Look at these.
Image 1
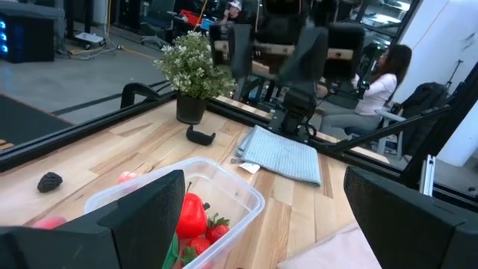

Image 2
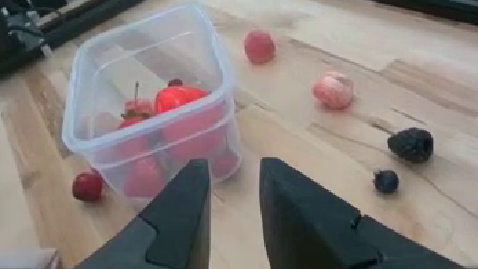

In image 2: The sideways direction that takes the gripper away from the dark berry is left.
